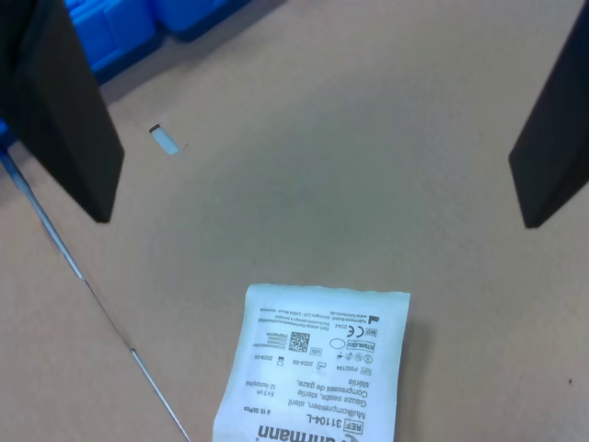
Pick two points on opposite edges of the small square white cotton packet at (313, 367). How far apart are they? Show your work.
Real span ~ 6.8 cm
Endpoints: (234, 362), (398, 373)
Span in pixels = sqrt((398 - 234)**2 + (373 - 362)**2) = 164 px
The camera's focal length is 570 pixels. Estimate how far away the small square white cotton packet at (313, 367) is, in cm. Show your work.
Depth = focal length * real span / span in pixels = 570 * 6.8 / 164 = 23.6 cm
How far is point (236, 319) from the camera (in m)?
0.278
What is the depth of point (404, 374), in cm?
25.6
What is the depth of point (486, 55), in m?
0.349
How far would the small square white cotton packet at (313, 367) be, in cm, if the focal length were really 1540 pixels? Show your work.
Depth = focal length * real span / span in pixels = 1540 * 6.8 / 164 = 63.9 cm
